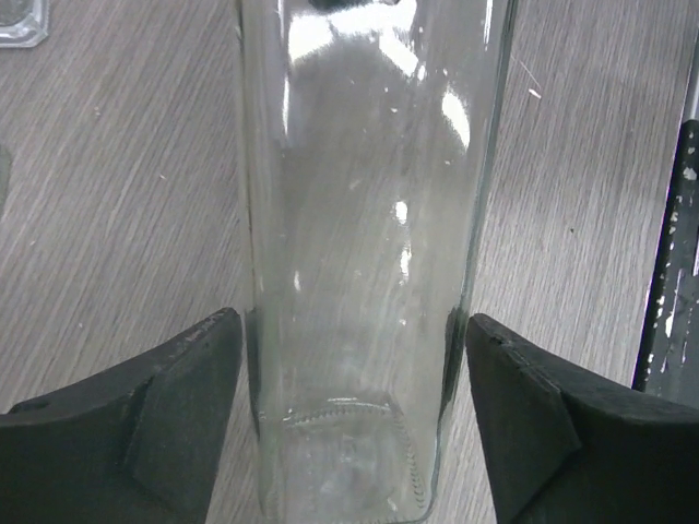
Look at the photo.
Query: How far away does point (536, 118) sit from the point where this was shot?
(A) 13.7 cm (B) 27.5 cm (C) 55.2 cm (D) 110.8 cm
Result: (B) 27.5 cm
Query: How far into the scene is point (86, 66), counting from the camera?
(A) 17.2 cm (B) 24.5 cm
Result: (B) 24.5 cm
Query: What distance is there between point (536, 118) and point (106, 340)?
(A) 16.2 cm (B) 25.9 cm
Result: (B) 25.9 cm
Query: How much is the distance from point (86, 66) to point (525, 385)?
(A) 26.1 cm (B) 17.2 cm (C) 7.6 cm (D) 11.4 cm
Result: (A) 26.1 cm
Query: Find the distance between point (533, 174) and point (102, 269).
(A) 23.2 cm (B) 11.1 cm (C) 48.4 cm
Result: (A) 23.2 cm
